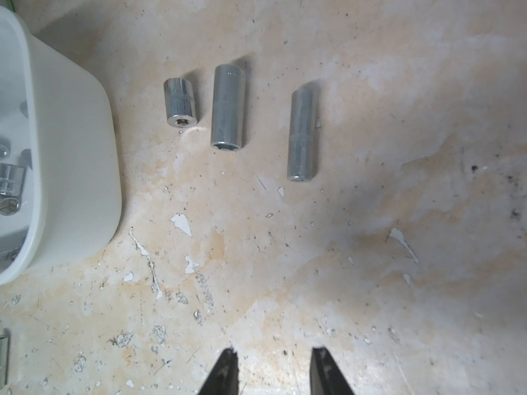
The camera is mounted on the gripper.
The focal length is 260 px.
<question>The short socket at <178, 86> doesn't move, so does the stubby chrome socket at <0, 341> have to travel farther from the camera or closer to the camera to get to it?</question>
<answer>Closer</answer>
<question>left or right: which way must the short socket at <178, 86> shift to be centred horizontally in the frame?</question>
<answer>Right</answer>
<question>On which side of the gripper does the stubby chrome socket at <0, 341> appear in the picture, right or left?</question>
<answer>Left</answer>
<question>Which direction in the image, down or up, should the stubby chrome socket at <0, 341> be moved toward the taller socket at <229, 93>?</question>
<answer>Up</answer>
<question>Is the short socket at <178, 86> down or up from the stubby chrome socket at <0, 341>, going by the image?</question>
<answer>Up</answer>
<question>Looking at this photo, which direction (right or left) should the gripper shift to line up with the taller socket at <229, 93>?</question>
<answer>Left</answer>
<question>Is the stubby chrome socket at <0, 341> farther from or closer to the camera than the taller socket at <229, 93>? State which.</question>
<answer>Farther</answer>
